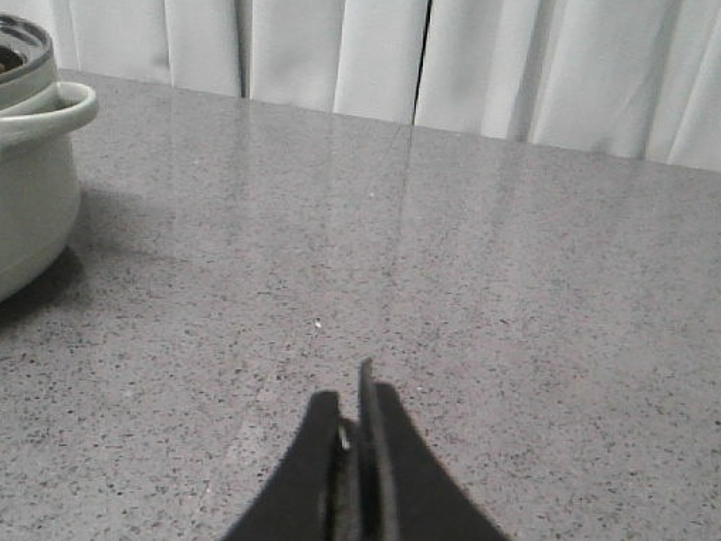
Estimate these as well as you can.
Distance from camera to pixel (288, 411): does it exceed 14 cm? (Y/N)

Y.

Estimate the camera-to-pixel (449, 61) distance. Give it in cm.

72.3

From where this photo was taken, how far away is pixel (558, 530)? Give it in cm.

30.8

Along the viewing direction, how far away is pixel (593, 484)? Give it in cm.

33.3

